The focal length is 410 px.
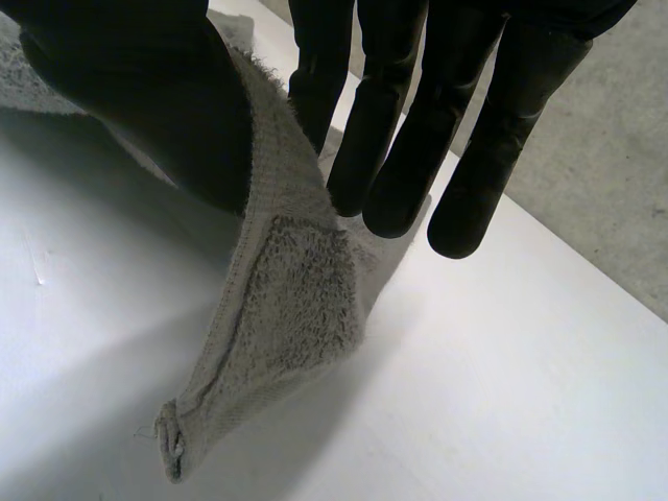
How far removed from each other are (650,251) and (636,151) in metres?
0.14

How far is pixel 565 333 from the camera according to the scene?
0.42 metres

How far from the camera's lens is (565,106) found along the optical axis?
1.876 ft

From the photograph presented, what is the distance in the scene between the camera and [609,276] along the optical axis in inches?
23.58

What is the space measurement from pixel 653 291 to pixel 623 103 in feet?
0.87

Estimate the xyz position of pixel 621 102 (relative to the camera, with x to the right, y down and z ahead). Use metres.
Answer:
(0.384, -0.191, 0.537)

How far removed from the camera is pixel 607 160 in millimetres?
561

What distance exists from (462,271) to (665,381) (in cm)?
25.8

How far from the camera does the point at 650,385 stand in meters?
0.42

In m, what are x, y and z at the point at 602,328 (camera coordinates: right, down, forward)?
(0.310, 0.093, 0.464)

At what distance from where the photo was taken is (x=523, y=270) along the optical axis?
478 mm

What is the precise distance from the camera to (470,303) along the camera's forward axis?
1.250ft

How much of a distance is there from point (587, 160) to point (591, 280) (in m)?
0.17

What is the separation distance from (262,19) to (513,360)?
2.239ft

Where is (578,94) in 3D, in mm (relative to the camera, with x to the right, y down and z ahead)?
(341, -210, 559)

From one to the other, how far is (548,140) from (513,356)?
0.38m

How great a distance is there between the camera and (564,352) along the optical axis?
39.1 centimetres

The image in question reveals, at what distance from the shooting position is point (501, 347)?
356mm
